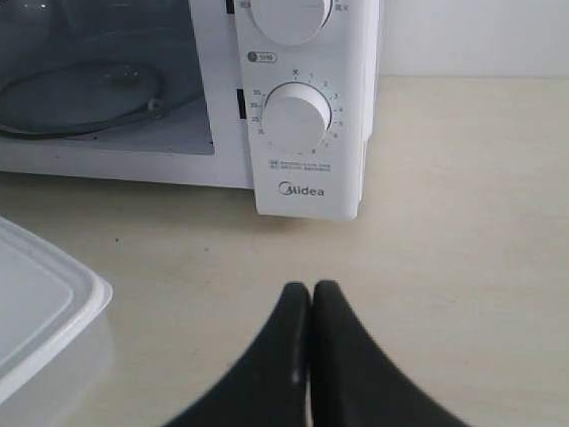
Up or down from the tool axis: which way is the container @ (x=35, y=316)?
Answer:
For pointing at the container @ (x=35, y=316), the required vertical shift in the end effector's frame is down.
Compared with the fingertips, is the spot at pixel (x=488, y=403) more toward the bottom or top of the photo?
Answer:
The spot at pixel (x=488, y=403) is nearer the bottom of the photo than the fingertips.
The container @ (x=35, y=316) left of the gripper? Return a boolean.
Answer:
true
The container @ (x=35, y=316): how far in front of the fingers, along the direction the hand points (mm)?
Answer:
The remaining forward travel before the fingers are even with the container @ (x=35, y=316) is 134 mm.
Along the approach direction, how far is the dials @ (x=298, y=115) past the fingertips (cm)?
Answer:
Looking down the gripper's axis, the fingertips are behind the dials @ (x=298, y=115) by 21.3 cm.
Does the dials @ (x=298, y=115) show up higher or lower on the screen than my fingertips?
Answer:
In the 2D image, the dials @ (x=298, y=115) appears higher than the fingertips.
